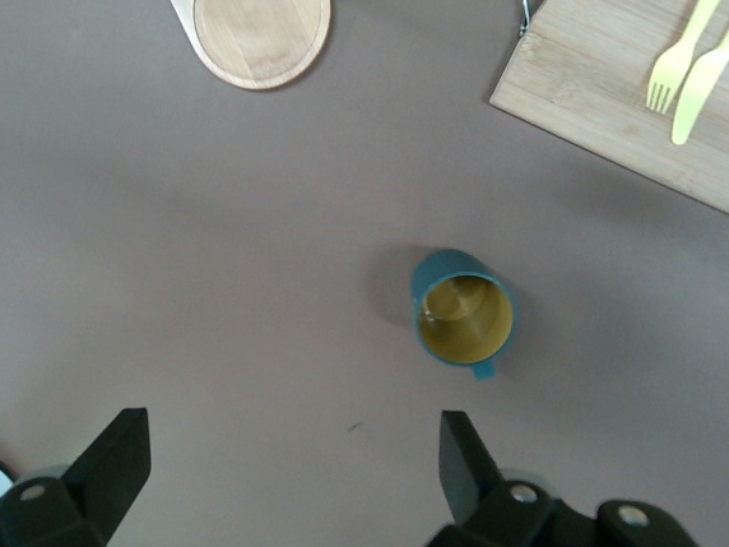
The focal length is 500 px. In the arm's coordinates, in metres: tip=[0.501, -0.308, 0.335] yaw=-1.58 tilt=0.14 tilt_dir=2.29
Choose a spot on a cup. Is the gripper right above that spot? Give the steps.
Cup: at (464, 304)
Spot straight below the gripper: (350, 251)
Gap right in the picture ≈ 0.114 m
Gap up in the picture ≈ -0.052 m
Picture right, in the arm's axes = (cos(yaw), sin(yaw)) = (cos(-1.58), sin(-1.58)) = (-0.009, -1.000)
Picture up, in the arm's axes = (-sin(yaw), cos(yaw)) = (1.000, -0.009)
Move = gap right × picture right + gap up × picture up = 0.114 × (-0.009, -1.000) + (-0.052) × (1.000, -0.009) = (-0.053, -0.114) m
Target = tip + move = (0.501, -0.308) + (-0.053, -0.114) = (0.448, -0.422) m
Distance to move = √((-0.053)² + (-0.114)²) = 0.126 m
Lined up (within 0.02 m)? 0.126 ≥ 0.02, so no
